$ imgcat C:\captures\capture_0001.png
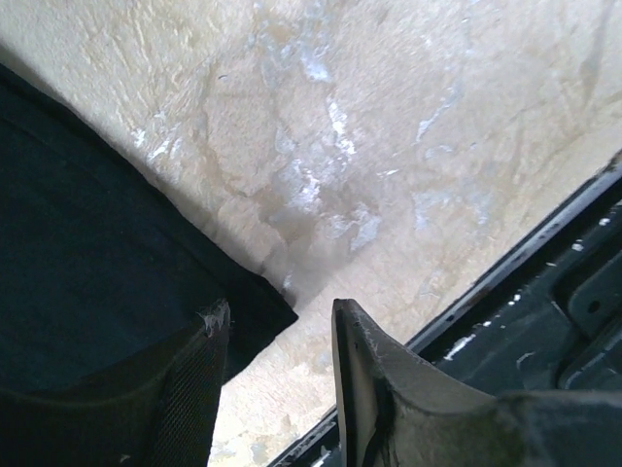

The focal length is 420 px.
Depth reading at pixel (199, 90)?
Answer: 131 mm.
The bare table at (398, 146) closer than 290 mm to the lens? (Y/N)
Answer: Y.
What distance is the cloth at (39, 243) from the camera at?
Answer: 138 mm.
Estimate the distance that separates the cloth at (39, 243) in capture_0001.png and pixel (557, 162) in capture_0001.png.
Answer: 194 mm.
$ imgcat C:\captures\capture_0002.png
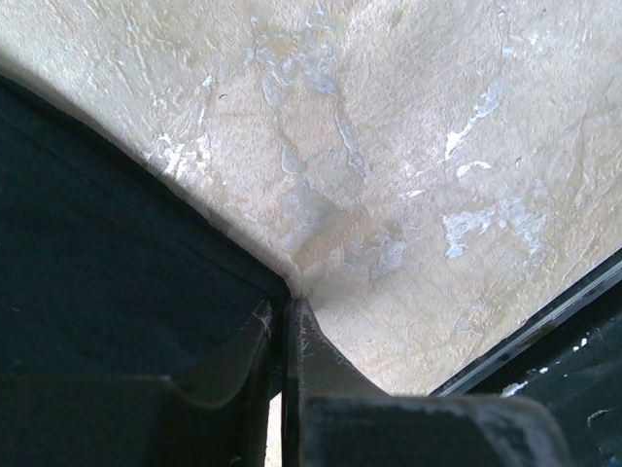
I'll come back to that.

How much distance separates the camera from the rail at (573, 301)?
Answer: 151 mm.
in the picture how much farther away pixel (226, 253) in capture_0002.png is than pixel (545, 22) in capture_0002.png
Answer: 27 mm.
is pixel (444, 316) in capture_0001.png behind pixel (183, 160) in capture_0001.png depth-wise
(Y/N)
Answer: Y.
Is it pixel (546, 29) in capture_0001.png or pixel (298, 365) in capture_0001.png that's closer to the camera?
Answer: Pixel (546, 29) in capture_0001.png.
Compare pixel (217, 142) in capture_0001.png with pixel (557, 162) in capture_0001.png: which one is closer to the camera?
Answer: Pixel (217, 142) in capture_0001.png.
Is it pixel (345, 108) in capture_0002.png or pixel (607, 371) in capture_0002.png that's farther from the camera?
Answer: Pixel (607, 371) in capture_0002.png.
